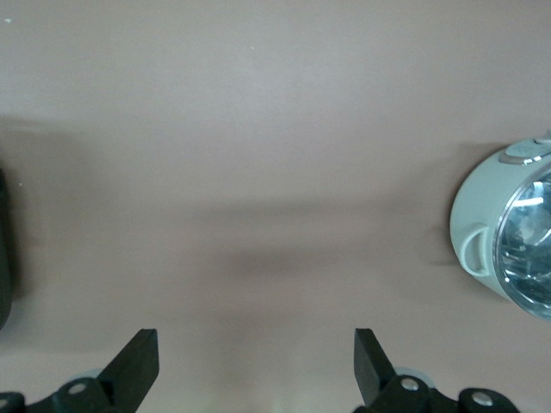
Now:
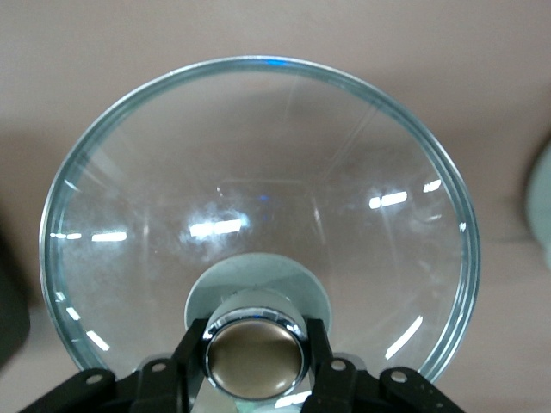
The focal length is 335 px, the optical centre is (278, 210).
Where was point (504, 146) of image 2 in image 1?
[432, 185]
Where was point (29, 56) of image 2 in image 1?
[90, 76]
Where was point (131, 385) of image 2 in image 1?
on the gripper
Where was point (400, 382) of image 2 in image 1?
on the gripper
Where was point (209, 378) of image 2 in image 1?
moved
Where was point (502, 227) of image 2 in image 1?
[434, 251]
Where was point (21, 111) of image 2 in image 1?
[68, 115]
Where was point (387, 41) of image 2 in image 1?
[352, 101]
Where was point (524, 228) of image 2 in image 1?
[450, 253]
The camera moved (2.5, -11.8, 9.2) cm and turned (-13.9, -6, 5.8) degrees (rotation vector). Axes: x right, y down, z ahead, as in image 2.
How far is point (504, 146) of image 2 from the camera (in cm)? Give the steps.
Match in image 1: (432, 185)
Lens distortion: small
Corrected for the turn = (432, 185) rotated by (13.9, 6, -5.8) degrees = (479, 76)
Disparity in y = 76 - 146 = -70 px
Pixels from centre = 76 - 210 = -134 px
Depth = (focal length · move down - pixels from centre · move ahead) / disparity = (335 · (-11.8) - (-134) · 9.2) / (-70) = (-3953 - (-1232.8)) / (-70) = -2720.2 / (-70) = 38.9 cm
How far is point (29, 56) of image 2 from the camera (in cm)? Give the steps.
Match in image 1: (90, 76)
Lens distortion: small
Corrected for the turn = (90, 76) rotated by (13.9, 6, -5.8) degrees = (96, 2)
Disparity in x = 96 - 29 = 67 px
Pixels from centre = 96 - 278 = -182 px
Depth = (focal length · move right - pixels from centre · move ahead) / disparity = (335 · 2.5 - (-182) · 9.2) / 67 = (837.5 - (-1674.4)) / 67 = 2511.9 / 67 = 37.5 cm
